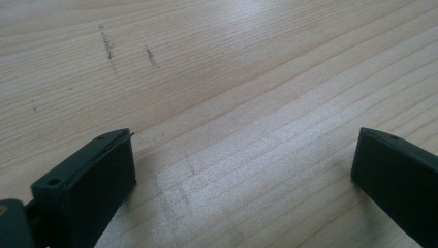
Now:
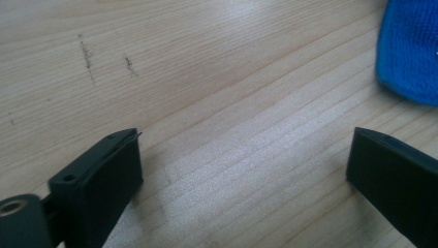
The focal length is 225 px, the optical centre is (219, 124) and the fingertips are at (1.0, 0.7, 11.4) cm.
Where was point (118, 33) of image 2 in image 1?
[139, 25]
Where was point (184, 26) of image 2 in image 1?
[205, 20]
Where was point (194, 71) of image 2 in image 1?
[216, 64]
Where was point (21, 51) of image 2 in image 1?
[42, 40]
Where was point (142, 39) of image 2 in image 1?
[163, 32]
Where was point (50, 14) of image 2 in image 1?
[71, 6]
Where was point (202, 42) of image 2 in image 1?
[224, 37]
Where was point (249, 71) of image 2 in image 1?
[271, 66]
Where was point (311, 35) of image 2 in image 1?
[332, 33]
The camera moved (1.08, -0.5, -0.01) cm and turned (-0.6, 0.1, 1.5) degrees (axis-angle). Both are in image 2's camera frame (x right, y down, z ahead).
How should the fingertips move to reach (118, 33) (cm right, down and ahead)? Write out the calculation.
Same point in image 1: (139, 25)
Lens distortion: small
Corrected for the turn = (139, 25) rotated by (0.6, -0.1, -1.5) degrees = (136, 24)
Parallax in x = 136 − 118 = 18 px
Pixels from centre = 136 − 219 = -83 px
Depth = (focal length × move right − pixels from centre × move ahead) ÷ parallax = (225 × 1.08 − (-83) × (-0.01)) ÷ 18 = (243 − 0.83) ÷ 18 = 242.17 ÷ 18 = 13.5 cm
Right of the camera = (x − centre x) × depth ÷ focal length = (118 − 219) × 13.5 ÷ 225 = -6.1 cm
Down from the camera = (y − centre y) × depth ÷ focal length = (33 − 124) × 13.5 ÷ 225 = -5.5 cm
From the fingertips = (right, down, depth) − fingertips = (-6.1, -5.5, 13.5) − (1.0, 0.7, 11.4) = (-7.1, -6.2, 2.1) cm
Would closing now pinch that exact spot? no
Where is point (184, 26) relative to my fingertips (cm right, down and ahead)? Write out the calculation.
Same point in image 1: (205, 20)
Lens distortion: small
Corrected for the turn = (205, 20) rotated by (0.6, -0.1, -1.5) degrees = (202, 18)
Parallax in x = 202 − 184 = 18 px
Pixels from centre = 202 − 219 = -17 px
Depth = (focal length × move right − pixels from centre × move ahead) ÷ parallax = (225 × 1.08 − (-17) × (-0.01)) ÷ 18 = (243 − 0.17) ÷ 18 = 242.83 ÷ 18 = 13.5 cm
Right of the camera = (x − centre x) × depth ÷ focal length = (184 − 219) × 13.5 ÷ 225 = -2.1 cm
Down from the camera = (y − centre y) × depth ÷ focal length = (26 − 124) × 13.5 ÷ 225 = -5.9 cm
From the fingertips = (right, down, depth) − fingertips = (-2.1, -5.9, 13.5) − (1.0, 0.7, 11.4) = (-3.1, -6.6, 2.1) cm
Would closing now pinch that exact spot? no
